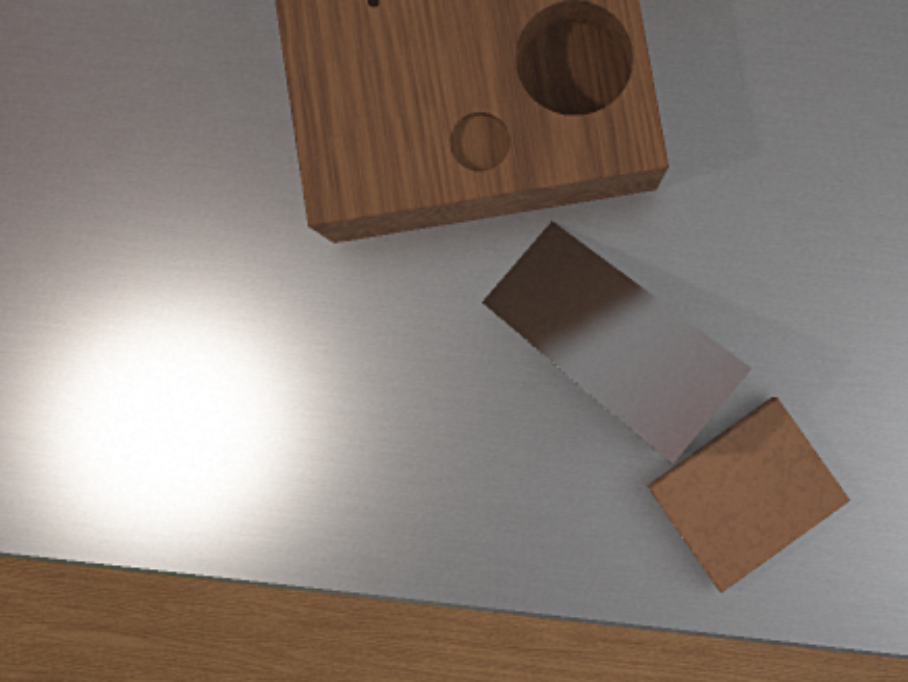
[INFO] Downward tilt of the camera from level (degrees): 85 deg
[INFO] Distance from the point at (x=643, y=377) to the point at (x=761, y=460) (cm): 6.3 centimeters
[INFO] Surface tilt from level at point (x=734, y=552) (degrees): 0 deg
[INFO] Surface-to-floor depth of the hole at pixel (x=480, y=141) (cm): 0.6 centimeters
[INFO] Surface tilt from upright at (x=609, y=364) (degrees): 57 deg
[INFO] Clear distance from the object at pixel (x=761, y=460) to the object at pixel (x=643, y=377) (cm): 0.7 centimeters
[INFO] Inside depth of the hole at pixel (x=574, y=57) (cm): 2.9 centimeters
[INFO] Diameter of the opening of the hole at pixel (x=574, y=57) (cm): 4.3 centimeters
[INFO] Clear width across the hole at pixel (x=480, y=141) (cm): 2.2 centimeters
